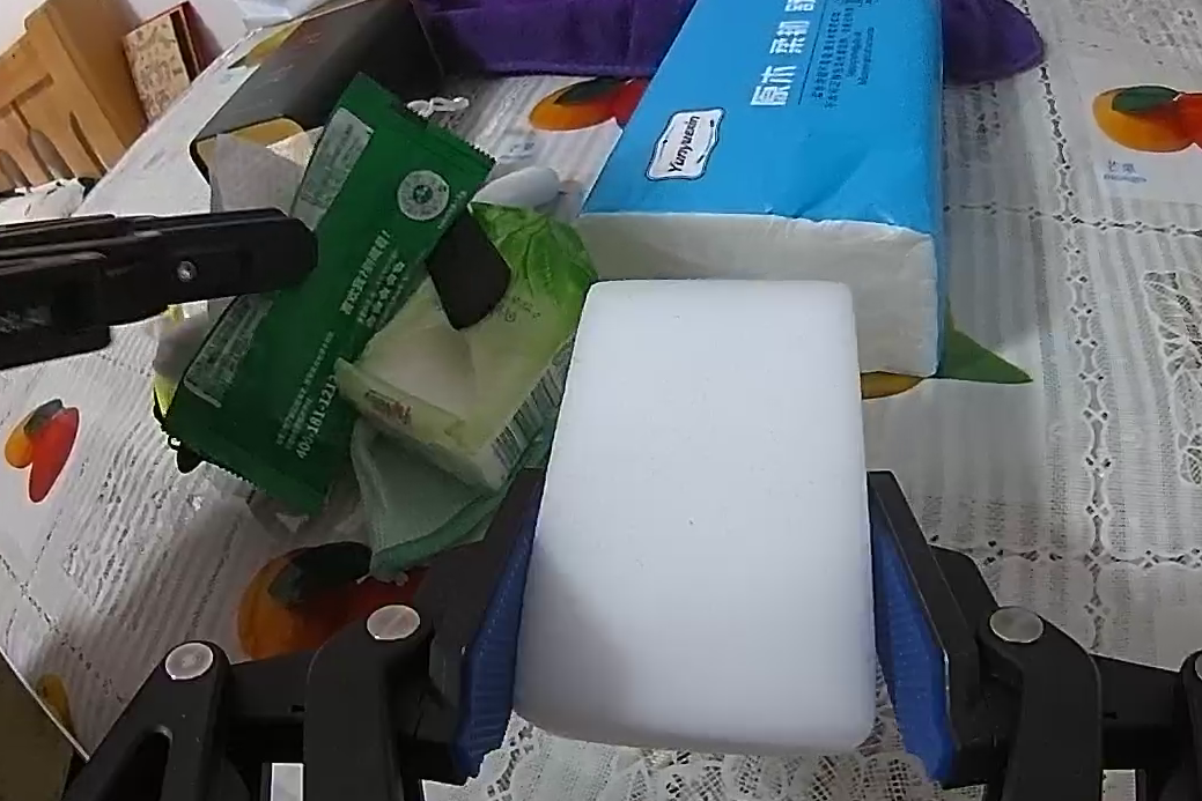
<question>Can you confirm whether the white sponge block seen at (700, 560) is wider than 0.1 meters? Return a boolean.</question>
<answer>false</answer>
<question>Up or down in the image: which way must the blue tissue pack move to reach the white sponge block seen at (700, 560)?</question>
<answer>down</answer>
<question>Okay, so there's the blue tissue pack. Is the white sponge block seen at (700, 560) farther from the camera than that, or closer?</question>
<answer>closer</answer>
